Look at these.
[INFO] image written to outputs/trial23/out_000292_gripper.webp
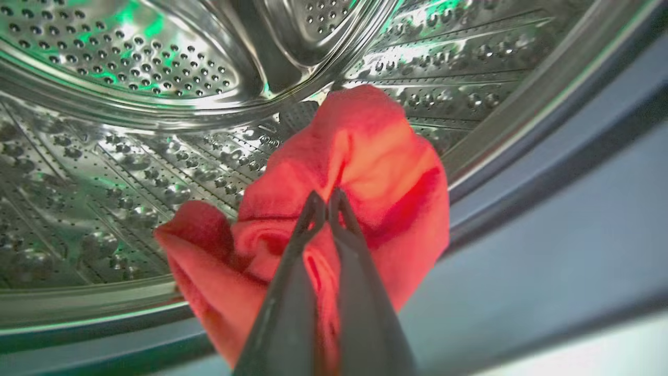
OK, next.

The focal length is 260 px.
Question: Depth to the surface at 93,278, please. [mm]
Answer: 145

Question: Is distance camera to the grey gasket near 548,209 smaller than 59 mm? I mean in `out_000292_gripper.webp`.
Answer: no

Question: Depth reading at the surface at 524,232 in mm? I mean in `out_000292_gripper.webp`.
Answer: 140

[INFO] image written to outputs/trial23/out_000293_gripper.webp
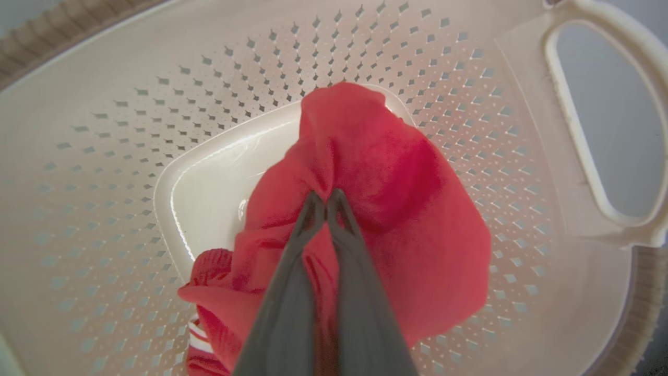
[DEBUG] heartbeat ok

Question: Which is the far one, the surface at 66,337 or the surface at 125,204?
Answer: surface at 125,204

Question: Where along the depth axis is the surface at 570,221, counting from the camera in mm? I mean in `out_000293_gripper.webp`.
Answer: 151

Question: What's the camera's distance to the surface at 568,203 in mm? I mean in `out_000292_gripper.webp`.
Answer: 128

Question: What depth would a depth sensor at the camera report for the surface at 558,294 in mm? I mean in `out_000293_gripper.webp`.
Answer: 154

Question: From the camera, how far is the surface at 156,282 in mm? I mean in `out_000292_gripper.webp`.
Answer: 160

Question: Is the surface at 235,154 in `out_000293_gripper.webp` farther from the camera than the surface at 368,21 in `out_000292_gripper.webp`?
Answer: no

